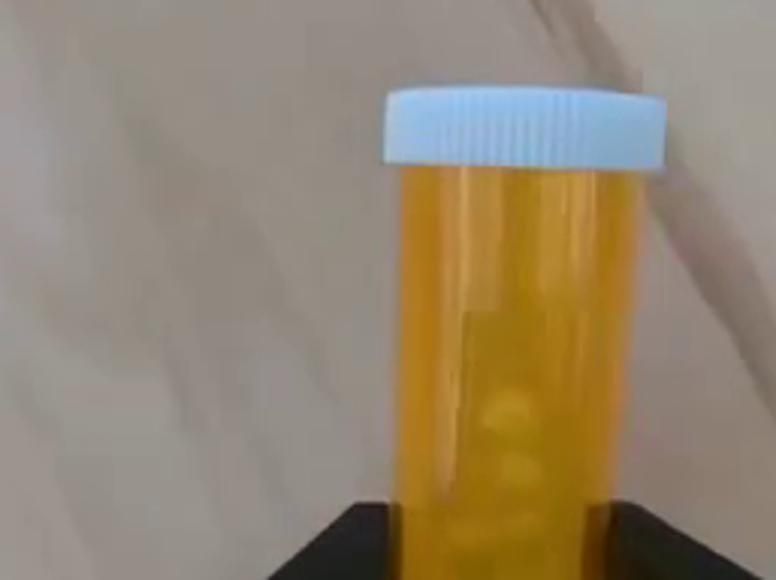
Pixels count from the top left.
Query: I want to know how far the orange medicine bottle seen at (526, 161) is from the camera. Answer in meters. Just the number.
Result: 0.088
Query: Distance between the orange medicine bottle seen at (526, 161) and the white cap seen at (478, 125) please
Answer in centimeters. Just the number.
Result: 0.5
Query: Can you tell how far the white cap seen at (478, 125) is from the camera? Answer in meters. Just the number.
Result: 0.088
